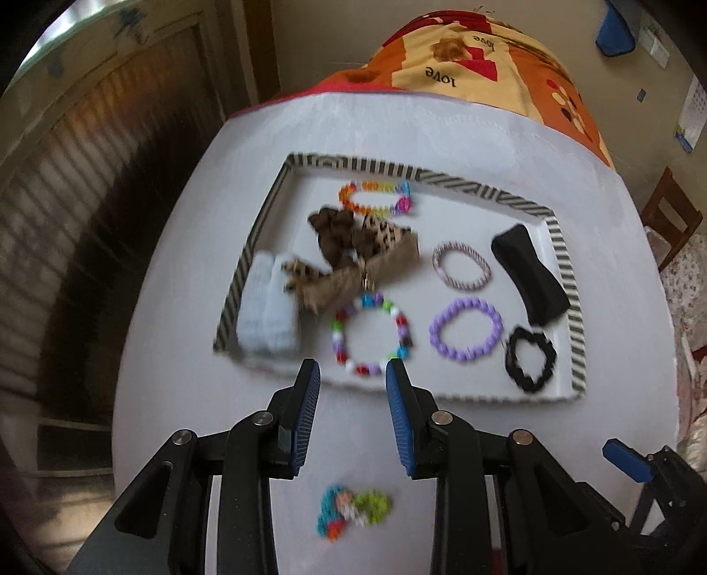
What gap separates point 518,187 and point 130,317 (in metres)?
0.596

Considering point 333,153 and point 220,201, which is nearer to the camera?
point 220,201

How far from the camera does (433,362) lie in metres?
0.221

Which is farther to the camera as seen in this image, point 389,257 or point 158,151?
point 158,151

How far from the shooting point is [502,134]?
29.6 centimetres

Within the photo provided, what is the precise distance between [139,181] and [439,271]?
1.422ft

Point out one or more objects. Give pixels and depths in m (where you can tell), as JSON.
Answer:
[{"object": "white fluffy band", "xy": [267, 310]}, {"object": "multicolour bead bracelet", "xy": [374, 339]}, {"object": "brown leopard hair bow", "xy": [393, 259], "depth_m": 0.234}, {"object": "black headband", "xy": [530, 274], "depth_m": 0.231}, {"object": "black scrunchie", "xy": [530, 358], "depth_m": 0.223}, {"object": "pink braided bracelet", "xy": [462, 266]}]

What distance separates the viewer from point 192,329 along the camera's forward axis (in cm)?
22.1

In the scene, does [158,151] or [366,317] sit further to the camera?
[158,151]

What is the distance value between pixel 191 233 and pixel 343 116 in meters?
0.241

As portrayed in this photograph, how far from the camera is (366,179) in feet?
0.952

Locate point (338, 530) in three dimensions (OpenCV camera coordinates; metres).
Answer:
(-0.012, 0.183, 0.154)

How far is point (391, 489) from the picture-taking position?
177mm

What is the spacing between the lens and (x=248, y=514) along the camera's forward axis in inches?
1.67

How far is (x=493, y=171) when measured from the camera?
297mm

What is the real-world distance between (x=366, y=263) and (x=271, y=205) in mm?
114

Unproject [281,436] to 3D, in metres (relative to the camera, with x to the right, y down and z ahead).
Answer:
(-0.022, 0.043, 0.073)

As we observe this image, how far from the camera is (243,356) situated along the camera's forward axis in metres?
0.198
